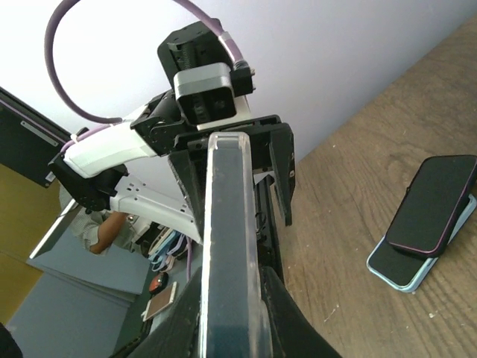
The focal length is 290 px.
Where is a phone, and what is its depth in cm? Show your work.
Location: (434, 201)
Opposite edges: (408, 189), (459, 214)
Span in the image = √((459 - 408)² + (214 - 189)²) = 57 px
Real span ≈ 7.6 cm
Depth = focal length × real span / span in the image = 290 × 7.6 / 57 = 38.7 cm
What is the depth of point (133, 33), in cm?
65.7
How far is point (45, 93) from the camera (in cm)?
73.7
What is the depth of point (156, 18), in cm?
63.9
